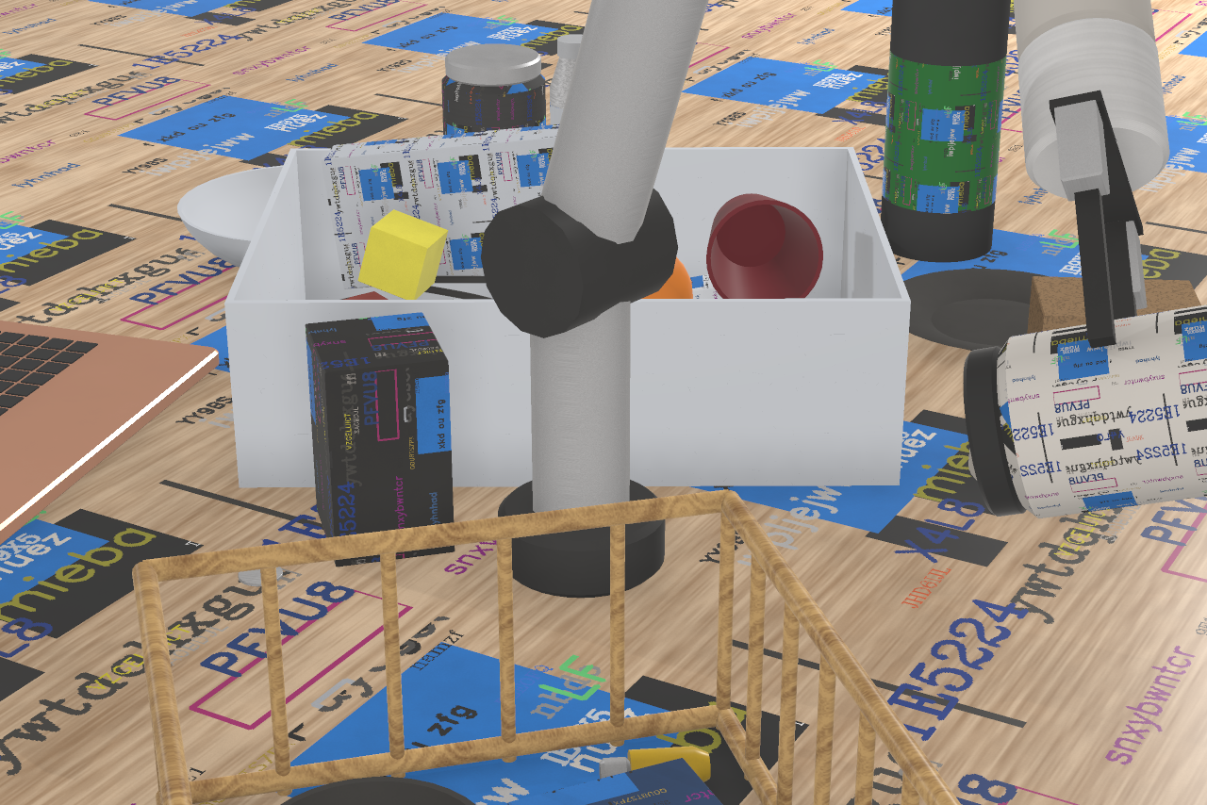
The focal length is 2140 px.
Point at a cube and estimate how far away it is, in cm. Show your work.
Pixel: (403, 255)
Edge pixels: (367, 242), (438, 268)
Size in pixels = √((438 - 367)² + (268 - 242)²) = 76 px
Real size ≈ 5.1 cm
Depth = focal length × real size / size in pixels = 2140 × 5.1 / 76 = 143.6 cm
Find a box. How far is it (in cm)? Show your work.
Pixel: (380, 427)
Edge pixels: (312, 428), (450, 420)
Size in pixels = √((450 - 312)² + (428 - 420)²) = 138 px
Real size ≈ 8.1 cm
Depth = focal length × real size / size in pixels = 2140 × 8.1 / 138 = 125.6 cm
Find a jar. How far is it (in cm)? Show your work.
Pixel: (1091, 417)
Edge pixels: (1081, 325), (1105, 509)
Size in pixels = √((1105 - 1081)² + (509 - 325)²) = 186 px
Real size ≈ 8.0 cm
Depth = focal length × real size / size in pixels = 2140 × 8.0 / 186 = 92.0 cm
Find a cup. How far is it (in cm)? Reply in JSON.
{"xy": [763, 250], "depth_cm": 147.8}
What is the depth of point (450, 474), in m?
1.197
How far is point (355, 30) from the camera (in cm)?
230.3
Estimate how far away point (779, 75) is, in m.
2.136
